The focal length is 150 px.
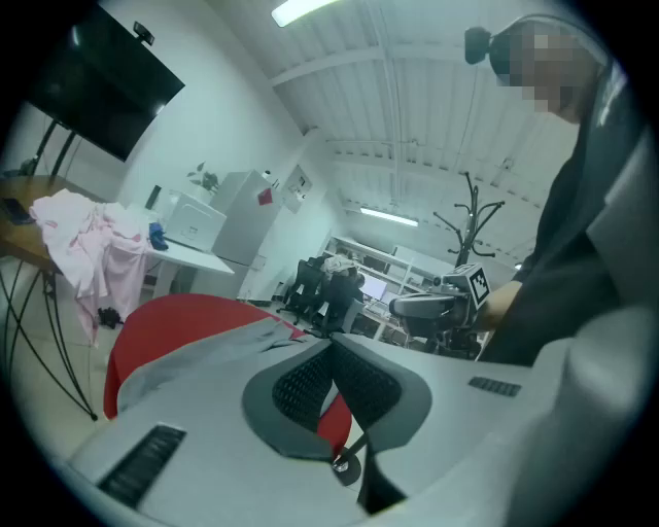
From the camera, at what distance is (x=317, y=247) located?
3.381m

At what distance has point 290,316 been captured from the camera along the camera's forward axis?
8.132ft

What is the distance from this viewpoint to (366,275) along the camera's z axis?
2.795 metres

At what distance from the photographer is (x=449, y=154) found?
55.07 inches

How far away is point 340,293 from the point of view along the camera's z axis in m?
1.677

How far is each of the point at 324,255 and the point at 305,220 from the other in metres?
1.185

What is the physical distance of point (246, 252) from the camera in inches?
55.82

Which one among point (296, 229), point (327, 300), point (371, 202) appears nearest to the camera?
point (327, 300)

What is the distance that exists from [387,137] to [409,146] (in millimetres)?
306

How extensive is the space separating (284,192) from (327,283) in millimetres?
1318

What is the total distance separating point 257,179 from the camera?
3.988 ft

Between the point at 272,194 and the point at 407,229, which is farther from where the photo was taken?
the point at 407,229

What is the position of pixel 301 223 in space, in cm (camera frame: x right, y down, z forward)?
(-48.8, -61.7, 247.7)

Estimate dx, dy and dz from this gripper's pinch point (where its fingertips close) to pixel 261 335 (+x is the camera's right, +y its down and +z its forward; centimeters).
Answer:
(-22.1, 17.2, 31.4)

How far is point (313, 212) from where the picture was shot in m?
2.629

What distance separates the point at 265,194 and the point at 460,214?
9.935ft

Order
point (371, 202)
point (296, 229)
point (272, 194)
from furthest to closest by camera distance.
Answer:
point (371, 202)
point (296, 229)
point (272, 194)

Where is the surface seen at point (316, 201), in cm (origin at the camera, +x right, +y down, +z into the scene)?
(-24.8, -104.3, 257.3)

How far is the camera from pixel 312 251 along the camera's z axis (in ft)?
10.682

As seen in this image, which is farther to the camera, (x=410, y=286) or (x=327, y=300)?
(x=410, y=286)

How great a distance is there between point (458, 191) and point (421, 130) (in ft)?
3.631

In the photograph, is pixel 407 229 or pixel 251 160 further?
pixel 407 229

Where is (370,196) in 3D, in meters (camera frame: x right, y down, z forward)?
(0.842, -1.408, 3.136)

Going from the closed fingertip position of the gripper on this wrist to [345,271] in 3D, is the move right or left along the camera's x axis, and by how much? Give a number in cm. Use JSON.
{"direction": "right", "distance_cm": 14.9}

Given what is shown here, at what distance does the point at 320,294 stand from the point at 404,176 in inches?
86.98

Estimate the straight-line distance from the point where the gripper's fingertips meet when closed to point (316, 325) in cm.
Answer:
175.1

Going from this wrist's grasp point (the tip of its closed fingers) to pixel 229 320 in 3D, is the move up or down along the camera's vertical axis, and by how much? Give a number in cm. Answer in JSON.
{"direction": "down", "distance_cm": 13.9}
